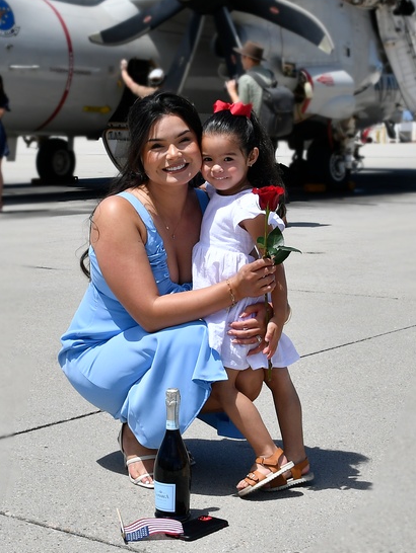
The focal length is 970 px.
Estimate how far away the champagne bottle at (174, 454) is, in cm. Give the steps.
Edge pixels: (172, 387), (171, 518)
Real span ≈ 37.3 cm
Span in the image = √((172 - 171)² + (518 - 387)²) = 131 px
Distance = focal length · real span / span in the image = 970 · 37.3 / 131 = 276.2 cm
